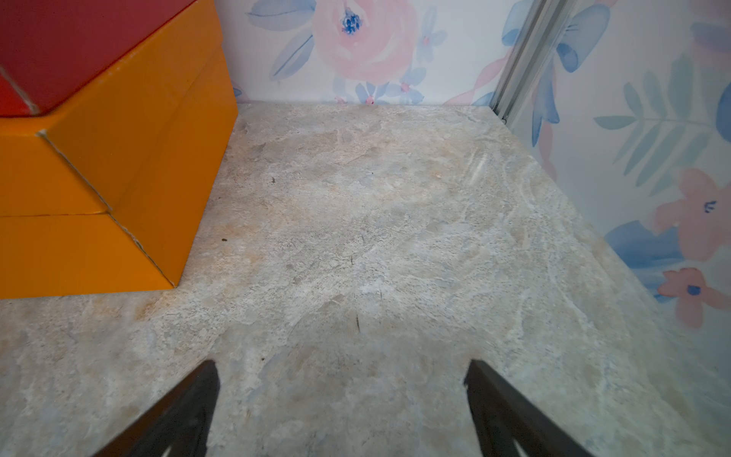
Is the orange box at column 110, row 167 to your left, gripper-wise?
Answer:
Yes.
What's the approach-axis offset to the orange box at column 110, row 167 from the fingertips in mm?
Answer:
64 millimeters.
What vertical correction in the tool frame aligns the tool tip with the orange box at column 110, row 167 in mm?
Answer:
Up: 56 millimeters.
